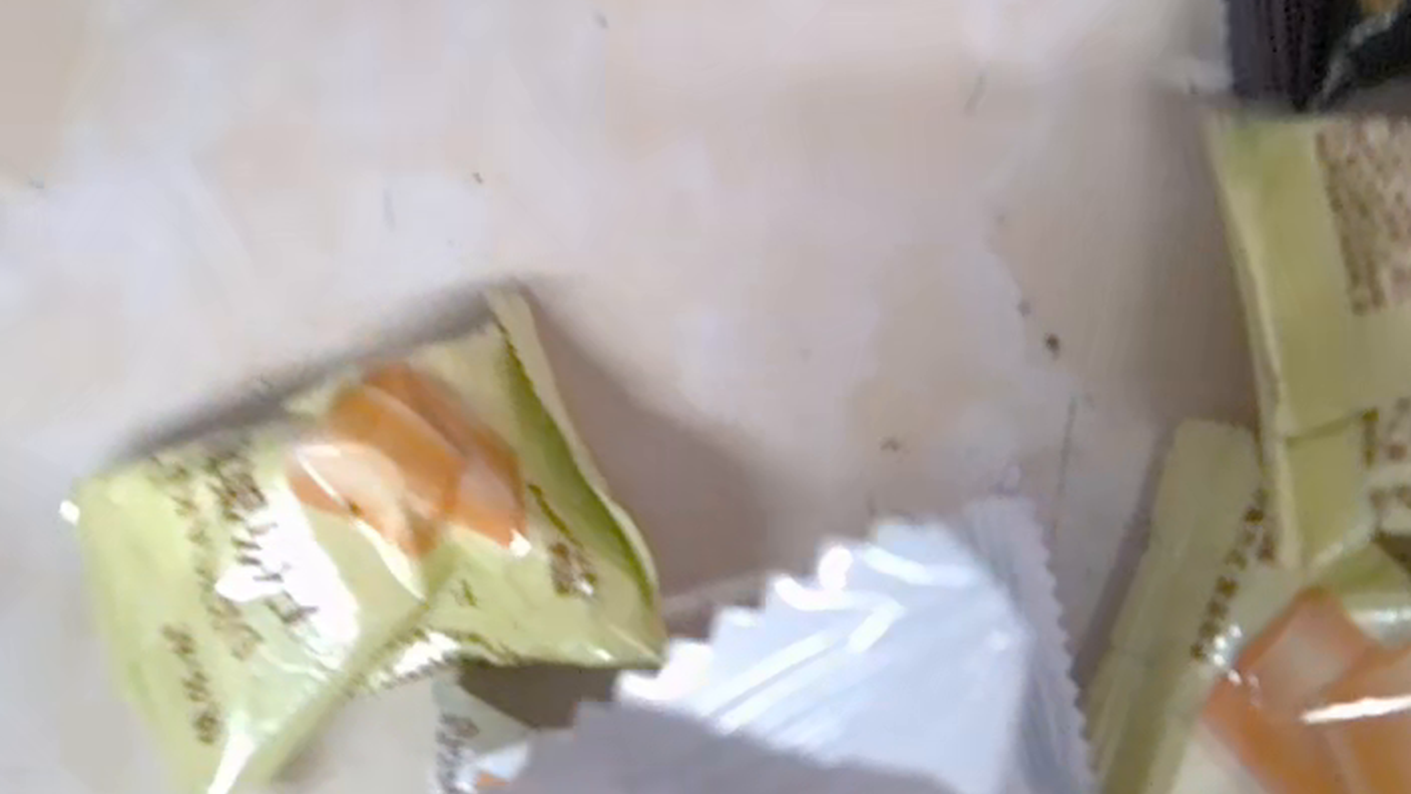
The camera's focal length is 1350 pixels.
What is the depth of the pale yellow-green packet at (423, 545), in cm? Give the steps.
Real size ~ 6.9 cm
Endpoints: (122, 682), (593, 469)
Size in pixels = sqrt((593 - 122)**2 + (682 - 469)**2) = 517 px
Depth = focal length * real size / size in pixels = 1350 * 6.9 / 517 = 18.0 cm
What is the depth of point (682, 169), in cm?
18.9
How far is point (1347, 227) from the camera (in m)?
0.14
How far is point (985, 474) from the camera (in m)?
0.17
